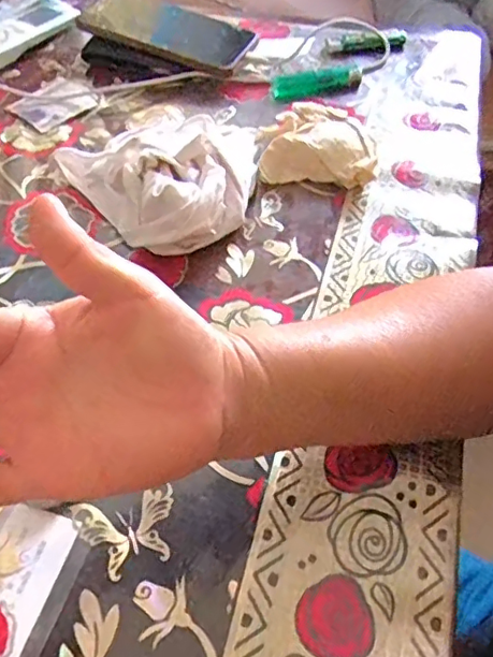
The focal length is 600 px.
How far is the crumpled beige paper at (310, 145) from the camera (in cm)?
50.1
